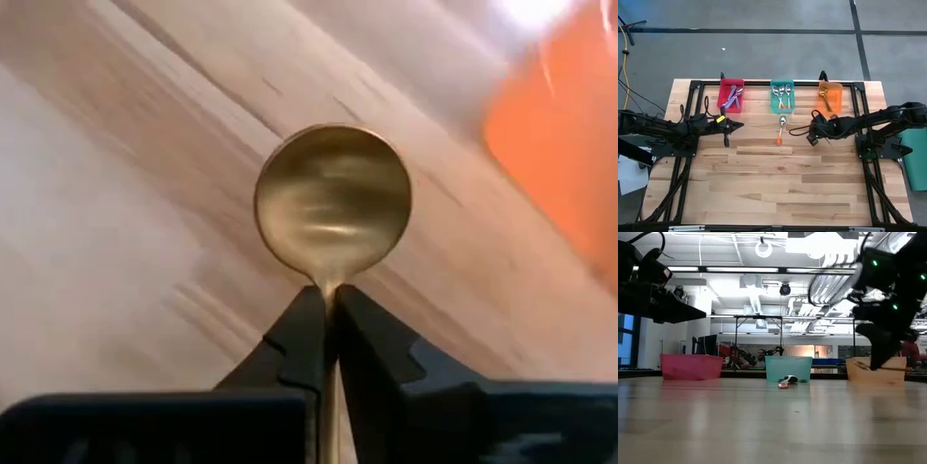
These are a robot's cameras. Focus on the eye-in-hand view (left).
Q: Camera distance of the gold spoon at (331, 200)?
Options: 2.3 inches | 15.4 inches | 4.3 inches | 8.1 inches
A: 4.3 inches
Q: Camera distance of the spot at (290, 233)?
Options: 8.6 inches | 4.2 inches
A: 4.2 inches
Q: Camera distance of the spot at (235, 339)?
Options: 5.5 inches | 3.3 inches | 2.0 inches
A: 5.5 inches
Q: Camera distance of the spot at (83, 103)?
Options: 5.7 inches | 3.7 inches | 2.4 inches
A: 5.7 inches
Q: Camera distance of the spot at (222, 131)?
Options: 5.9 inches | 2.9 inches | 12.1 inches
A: 5.9 inches
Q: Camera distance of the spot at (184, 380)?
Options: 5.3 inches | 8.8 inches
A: 5.3 inches
